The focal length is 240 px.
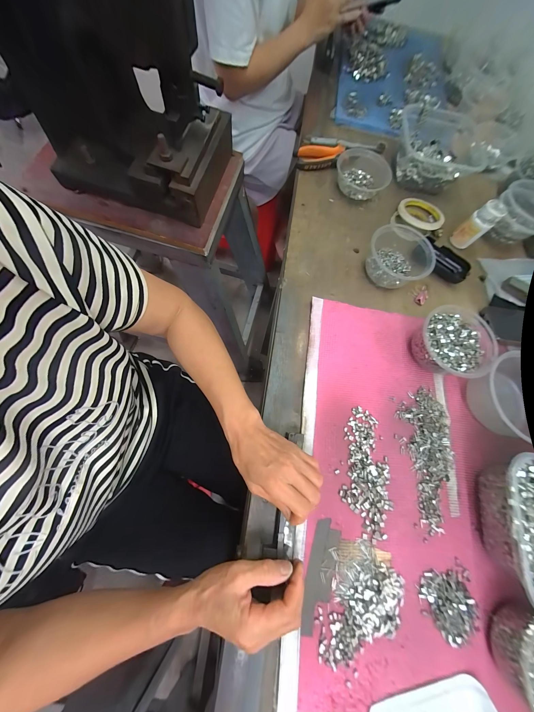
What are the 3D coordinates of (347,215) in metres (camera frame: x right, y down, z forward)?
(0.174, -0.303, 0.509)

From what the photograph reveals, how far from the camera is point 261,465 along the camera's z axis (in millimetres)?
273

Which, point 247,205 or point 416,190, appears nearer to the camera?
point 416,190

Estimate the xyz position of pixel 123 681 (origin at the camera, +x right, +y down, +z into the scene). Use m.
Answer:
(-0.232, 0.526, 0.382)

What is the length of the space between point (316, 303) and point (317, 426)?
0.686 feet

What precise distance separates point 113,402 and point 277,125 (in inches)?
36.24

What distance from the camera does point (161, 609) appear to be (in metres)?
0.255

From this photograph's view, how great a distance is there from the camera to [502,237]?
503 millimetres

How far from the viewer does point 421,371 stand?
1.315 feet

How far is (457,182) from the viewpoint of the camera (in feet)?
1.692

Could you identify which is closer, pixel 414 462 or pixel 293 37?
pixel 414 462

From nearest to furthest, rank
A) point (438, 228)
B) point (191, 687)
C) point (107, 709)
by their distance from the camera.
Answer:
point (107, 709)
point (438, 228)
point (191, 687)

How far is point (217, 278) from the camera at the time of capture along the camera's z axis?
578 millimetres

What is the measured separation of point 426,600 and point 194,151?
81.6 centimetres

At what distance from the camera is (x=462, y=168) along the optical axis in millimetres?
490

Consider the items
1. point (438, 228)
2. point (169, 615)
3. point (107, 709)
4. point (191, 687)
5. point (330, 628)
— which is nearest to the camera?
point (169, 615)

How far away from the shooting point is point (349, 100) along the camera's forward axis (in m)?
0.602

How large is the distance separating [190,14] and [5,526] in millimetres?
616

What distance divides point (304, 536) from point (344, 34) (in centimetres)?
114.2

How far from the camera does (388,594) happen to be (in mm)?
298

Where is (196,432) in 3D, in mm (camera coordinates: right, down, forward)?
(-159, 172, 530)

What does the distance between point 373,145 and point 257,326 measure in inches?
30.52

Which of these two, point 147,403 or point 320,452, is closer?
point 320,452
